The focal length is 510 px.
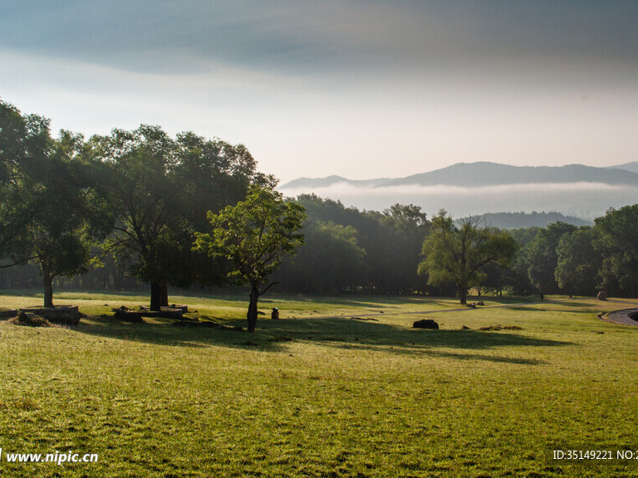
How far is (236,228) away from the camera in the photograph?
33.0 meters

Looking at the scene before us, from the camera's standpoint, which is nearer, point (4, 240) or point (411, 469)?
point (411, 469)

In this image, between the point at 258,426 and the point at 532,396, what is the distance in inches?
296

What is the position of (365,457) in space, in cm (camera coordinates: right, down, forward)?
(77, 361, 832)

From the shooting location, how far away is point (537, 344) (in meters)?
28.1

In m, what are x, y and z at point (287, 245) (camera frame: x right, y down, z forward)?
(-1.94, 0.40, 32.15)

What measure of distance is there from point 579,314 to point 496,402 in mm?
55269

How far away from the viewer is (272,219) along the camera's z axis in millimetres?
32949

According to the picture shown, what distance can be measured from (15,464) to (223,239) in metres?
25.5

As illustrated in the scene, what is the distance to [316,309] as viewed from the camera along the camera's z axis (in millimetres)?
58047

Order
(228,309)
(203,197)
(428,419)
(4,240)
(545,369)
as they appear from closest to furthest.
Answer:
(428,419) → (545,369) → (4,240) → (203,197) → (228,309)

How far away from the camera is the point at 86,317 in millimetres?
34096

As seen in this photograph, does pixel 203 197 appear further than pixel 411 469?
Yes

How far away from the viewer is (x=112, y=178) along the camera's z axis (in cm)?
4050

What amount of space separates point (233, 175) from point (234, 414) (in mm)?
37418

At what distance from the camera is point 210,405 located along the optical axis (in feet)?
36.0

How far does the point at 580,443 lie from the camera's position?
9261 millimetres

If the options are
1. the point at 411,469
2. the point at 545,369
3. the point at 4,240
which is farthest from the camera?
the point at 4,240

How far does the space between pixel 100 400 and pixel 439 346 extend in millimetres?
19476

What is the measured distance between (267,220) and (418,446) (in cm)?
2509

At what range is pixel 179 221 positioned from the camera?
1704 inches

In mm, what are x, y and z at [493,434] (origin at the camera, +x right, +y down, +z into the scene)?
(3377, 3794, 9632)

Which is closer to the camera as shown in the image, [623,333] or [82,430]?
[82,430]
